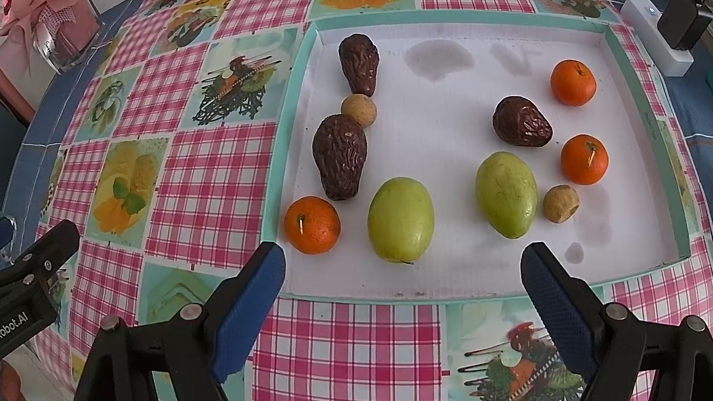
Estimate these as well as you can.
Query: Which object has less sideways clearance from the picture's right border, the small potato-like fruit at (562, 201) or the green fruit at (400, 215)?
Result: the small potato-like fruit
Query: Asked which side of the green fruit at (400, 215) the small potato-like fruit at (562, 201) is on, which answer would be a lie, right or left?
Result: left
